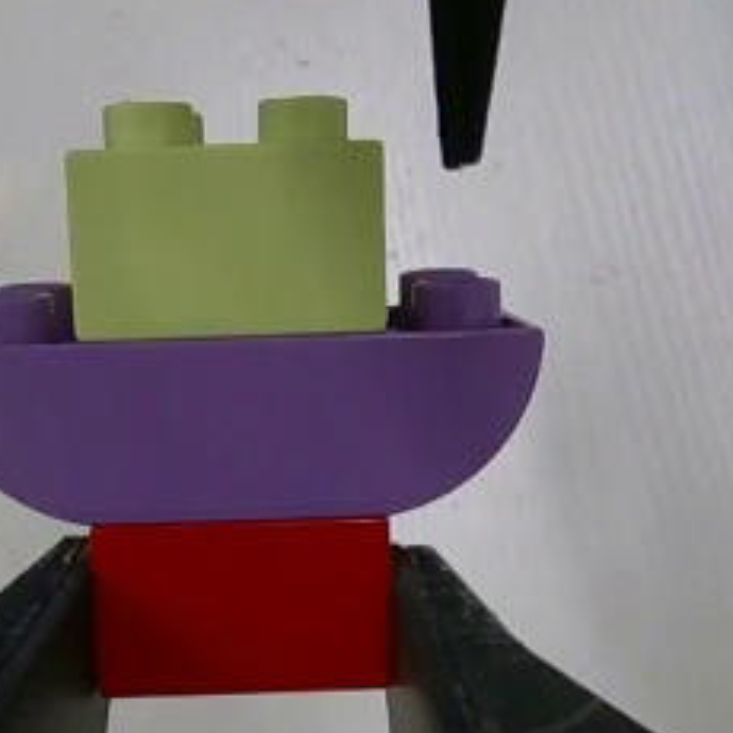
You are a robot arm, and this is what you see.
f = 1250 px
**Estimate the distance from the camera to the green brick seen at column 253, row 240.**
126 mm

**How wide is the green brick seen at column 253, row 240, for grasping purposes?**
19 mm

**How far off is the purple lego seen at column 342, row 425 from whoever took this picture?**
129 mm

**Okay, and how long is the green brick seen at column 253, row 240?**
31 mm

